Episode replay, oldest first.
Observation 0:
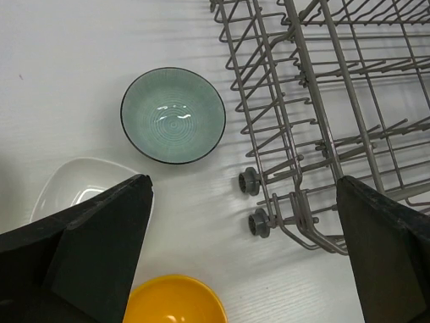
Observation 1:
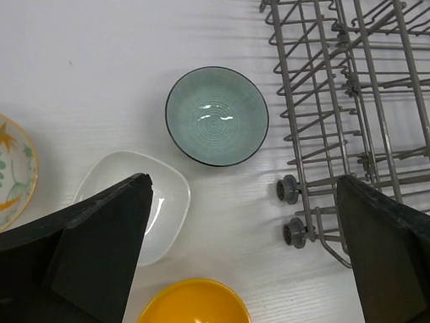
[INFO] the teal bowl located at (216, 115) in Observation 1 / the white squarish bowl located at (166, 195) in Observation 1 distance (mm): 105
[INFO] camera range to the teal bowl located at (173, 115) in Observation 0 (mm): 390
